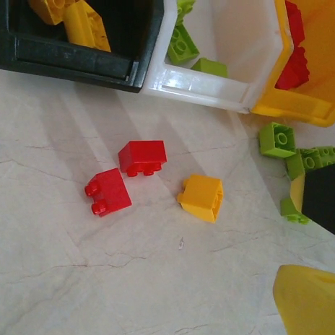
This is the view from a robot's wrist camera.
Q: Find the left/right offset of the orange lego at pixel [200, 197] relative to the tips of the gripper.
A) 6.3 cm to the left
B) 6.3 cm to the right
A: B)
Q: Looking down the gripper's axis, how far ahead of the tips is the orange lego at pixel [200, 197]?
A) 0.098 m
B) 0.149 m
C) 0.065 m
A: B)
